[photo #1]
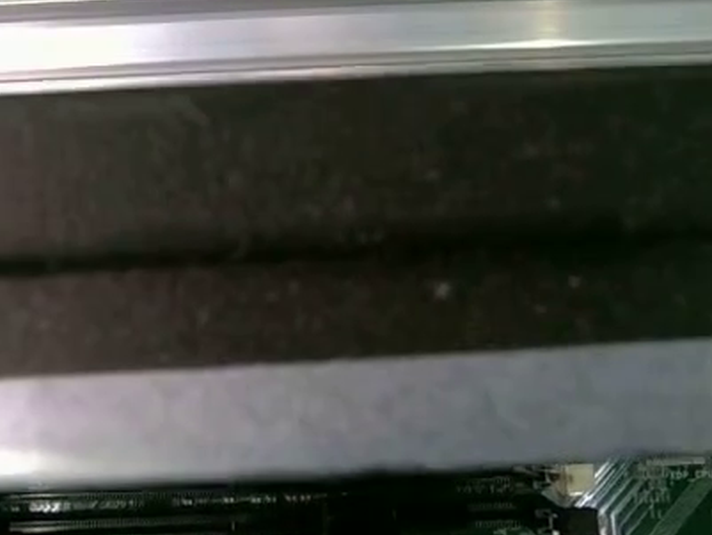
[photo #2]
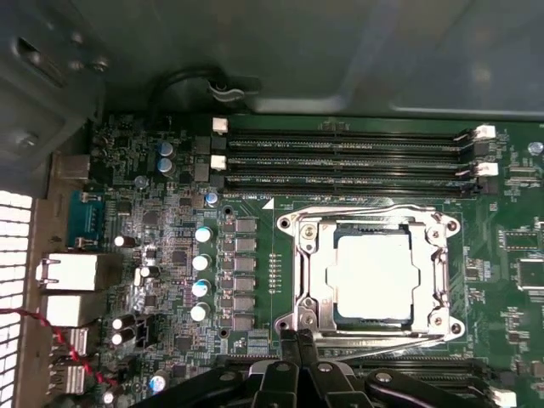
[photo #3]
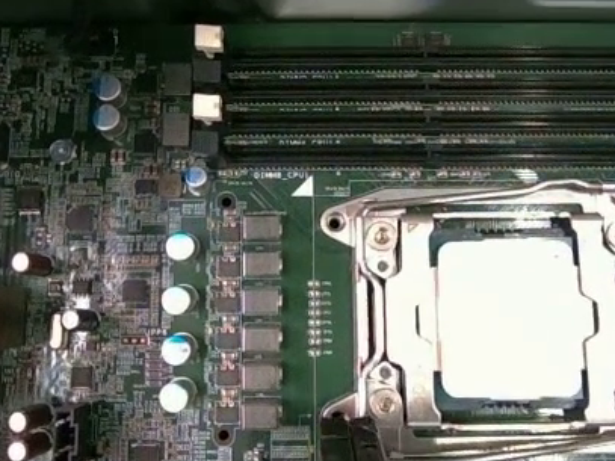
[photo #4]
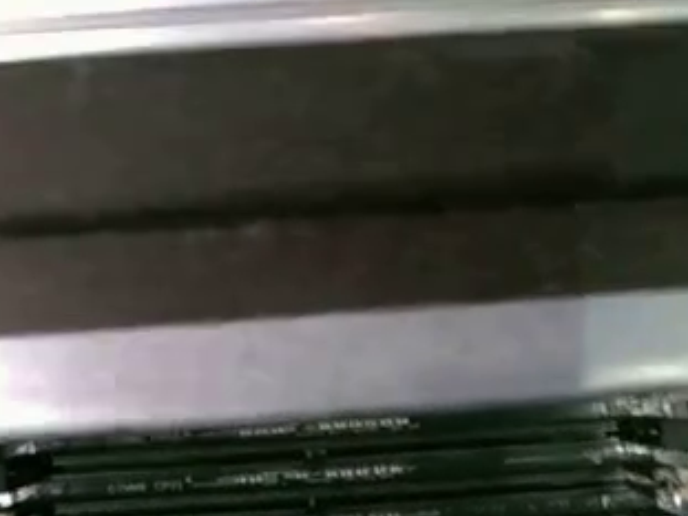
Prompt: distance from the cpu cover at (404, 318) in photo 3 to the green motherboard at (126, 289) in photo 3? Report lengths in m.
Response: 0.080

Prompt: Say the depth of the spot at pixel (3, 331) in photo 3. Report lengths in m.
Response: 0.160

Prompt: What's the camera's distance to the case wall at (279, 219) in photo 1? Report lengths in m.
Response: 0.032

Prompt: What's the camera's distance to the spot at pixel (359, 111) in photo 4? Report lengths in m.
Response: 0.043

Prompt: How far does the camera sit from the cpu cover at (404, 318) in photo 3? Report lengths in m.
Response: 0.168

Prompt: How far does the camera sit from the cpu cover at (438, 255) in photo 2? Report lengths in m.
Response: 0.182

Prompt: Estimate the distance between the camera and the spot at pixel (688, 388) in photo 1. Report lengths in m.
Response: 0.034

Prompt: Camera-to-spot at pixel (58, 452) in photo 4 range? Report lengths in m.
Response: 0.183

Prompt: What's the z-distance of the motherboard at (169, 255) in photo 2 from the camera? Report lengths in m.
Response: 0.186

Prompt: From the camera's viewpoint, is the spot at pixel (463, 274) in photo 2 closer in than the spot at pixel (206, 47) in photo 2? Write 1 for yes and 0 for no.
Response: 0

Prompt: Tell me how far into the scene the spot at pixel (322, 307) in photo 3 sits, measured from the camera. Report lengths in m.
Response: 0.174

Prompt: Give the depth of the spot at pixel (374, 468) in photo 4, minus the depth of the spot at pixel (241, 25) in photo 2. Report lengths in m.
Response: 0.061

